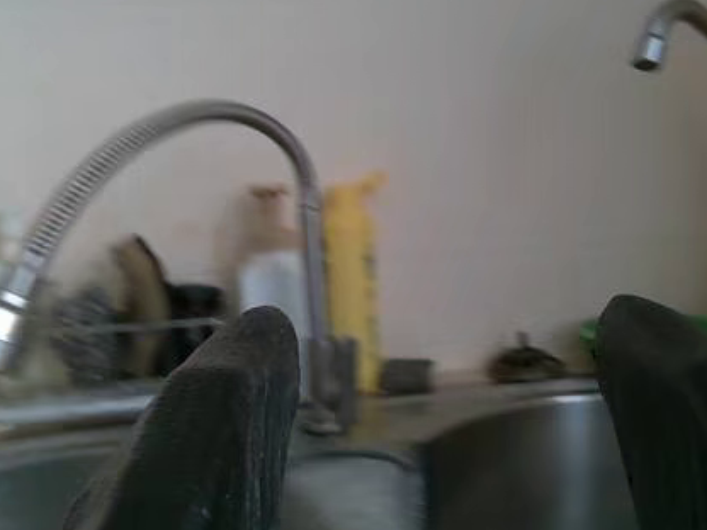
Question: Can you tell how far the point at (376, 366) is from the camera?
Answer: ~0.64 meters

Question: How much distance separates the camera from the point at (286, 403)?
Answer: ~0.09 meters

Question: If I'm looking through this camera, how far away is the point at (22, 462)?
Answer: ~0.52 meters

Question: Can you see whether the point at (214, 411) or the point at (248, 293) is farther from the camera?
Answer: the point at (248, 293)

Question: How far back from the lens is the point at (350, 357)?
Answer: ~0.52 meters

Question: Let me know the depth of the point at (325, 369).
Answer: ~0.53 meters

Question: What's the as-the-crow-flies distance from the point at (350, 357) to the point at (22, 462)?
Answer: ~0.26 meters

